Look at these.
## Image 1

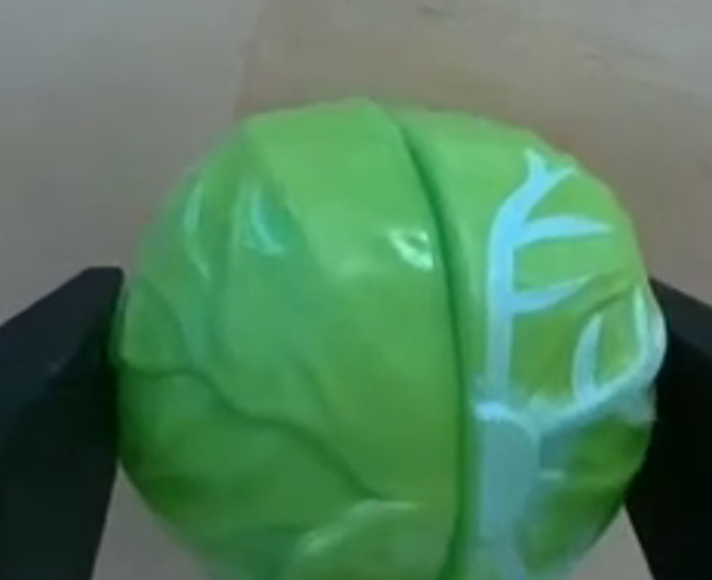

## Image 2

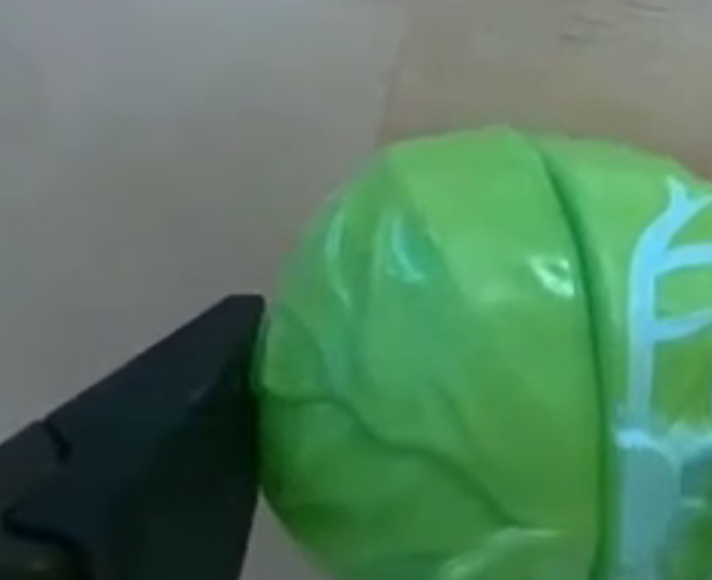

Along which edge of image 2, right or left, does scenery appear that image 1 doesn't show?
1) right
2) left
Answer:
2)
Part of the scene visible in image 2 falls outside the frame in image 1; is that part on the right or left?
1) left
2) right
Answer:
1)
